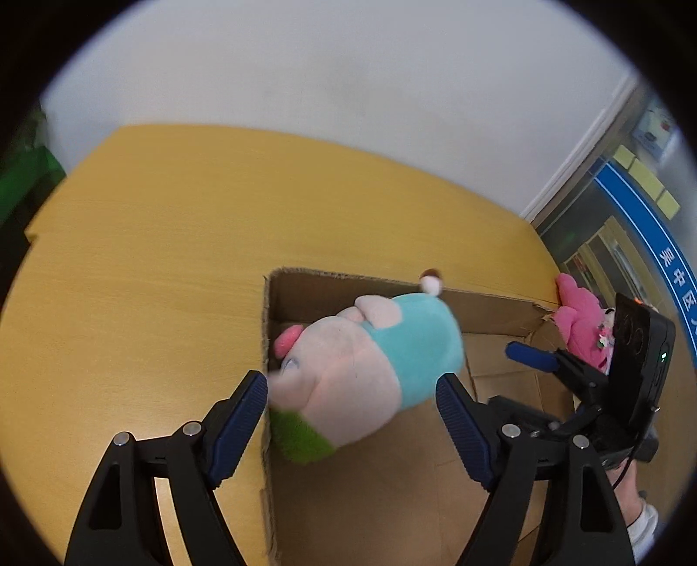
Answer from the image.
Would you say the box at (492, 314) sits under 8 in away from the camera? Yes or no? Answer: No
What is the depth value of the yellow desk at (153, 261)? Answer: 10.0 in
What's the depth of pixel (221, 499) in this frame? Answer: 6.4 in
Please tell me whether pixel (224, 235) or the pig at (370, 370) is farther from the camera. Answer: Pixel (224, 235)
